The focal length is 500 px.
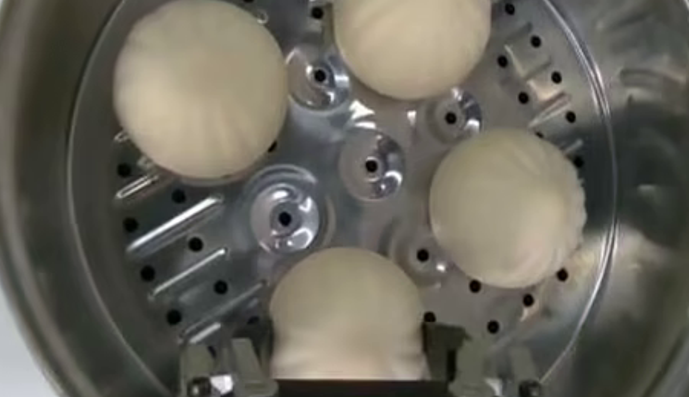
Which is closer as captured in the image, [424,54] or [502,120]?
[424,54]

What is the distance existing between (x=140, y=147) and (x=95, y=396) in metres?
0.10

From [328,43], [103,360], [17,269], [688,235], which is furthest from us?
[328,43]

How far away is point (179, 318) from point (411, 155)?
135mm

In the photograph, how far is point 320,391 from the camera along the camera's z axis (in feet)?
0.52

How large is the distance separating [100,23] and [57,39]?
37 millimetres

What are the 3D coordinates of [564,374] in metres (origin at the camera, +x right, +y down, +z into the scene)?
(0.103, 0.082, 0.235)

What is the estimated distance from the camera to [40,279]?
161 millimetres

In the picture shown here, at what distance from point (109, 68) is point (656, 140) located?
25.4 centimetres

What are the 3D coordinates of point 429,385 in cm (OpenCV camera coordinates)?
(2.8, 6.1, 16.4)

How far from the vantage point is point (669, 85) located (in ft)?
0.74

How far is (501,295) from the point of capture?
0.846 feet

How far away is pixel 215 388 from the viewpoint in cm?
14.6

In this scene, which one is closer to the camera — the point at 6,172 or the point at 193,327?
the point at 6,172

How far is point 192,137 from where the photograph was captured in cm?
19.6

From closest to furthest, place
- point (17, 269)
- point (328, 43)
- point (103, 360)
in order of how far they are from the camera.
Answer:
point (17, 269) → point (103, 360) → point (328, 43)

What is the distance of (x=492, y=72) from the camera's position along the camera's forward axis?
267mm

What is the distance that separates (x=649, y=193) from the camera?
24.0cm

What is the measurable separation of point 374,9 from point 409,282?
4.77 inches

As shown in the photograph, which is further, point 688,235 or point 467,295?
point 467,295

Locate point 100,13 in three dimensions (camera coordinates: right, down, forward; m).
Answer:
(-0.106, -0.080, 0.215)

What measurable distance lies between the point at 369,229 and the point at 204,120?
94mm

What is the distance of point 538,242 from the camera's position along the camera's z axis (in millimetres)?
215
